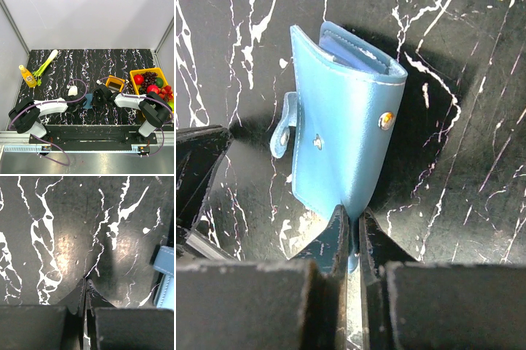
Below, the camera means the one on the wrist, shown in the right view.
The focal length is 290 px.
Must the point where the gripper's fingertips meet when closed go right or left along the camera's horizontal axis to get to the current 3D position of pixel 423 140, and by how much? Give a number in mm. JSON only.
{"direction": "right", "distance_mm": 33}

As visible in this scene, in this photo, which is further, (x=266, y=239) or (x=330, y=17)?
(x=266, y=239)

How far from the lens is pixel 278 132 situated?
16.5cm

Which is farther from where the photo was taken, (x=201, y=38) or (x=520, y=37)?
(x=201, y=38)

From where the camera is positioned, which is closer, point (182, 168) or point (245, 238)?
point (182, 168)

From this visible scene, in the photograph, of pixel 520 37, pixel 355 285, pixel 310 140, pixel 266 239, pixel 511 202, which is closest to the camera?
pixel 520 37

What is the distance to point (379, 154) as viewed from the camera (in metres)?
0.108

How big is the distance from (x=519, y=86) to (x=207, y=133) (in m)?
0.187

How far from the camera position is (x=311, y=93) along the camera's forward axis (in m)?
0.128

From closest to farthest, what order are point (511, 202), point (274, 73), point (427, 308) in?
point (427, 308)
point (511, 202)
point (274, 73)

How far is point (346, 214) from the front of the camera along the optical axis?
12.9 centimetres

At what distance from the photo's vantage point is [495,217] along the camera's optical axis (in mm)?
133

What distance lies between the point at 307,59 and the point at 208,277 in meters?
0.103

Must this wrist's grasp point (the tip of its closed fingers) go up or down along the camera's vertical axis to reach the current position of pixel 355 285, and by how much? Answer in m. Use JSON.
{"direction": "down", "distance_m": 0.057}

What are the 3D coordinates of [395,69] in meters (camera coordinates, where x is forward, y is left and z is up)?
(0.106, -0.017, 0.039)

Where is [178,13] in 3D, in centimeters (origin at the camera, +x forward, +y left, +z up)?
(21.1, 12.6, 11.8)

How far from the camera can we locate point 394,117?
0.101 metres

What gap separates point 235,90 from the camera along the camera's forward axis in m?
0.204

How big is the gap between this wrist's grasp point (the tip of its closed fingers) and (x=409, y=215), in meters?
0.032

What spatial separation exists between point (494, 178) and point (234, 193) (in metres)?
0.206

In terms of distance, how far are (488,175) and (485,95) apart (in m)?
0.036

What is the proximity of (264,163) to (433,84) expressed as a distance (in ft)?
0.445

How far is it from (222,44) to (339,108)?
14.2cm

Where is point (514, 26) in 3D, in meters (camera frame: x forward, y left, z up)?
(0.106, -0.062, 0.056)

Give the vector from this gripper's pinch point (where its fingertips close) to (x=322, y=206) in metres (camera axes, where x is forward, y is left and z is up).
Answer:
(0.018, 0.019, 0.003)

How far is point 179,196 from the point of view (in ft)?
0.612

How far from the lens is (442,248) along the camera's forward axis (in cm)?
15.4
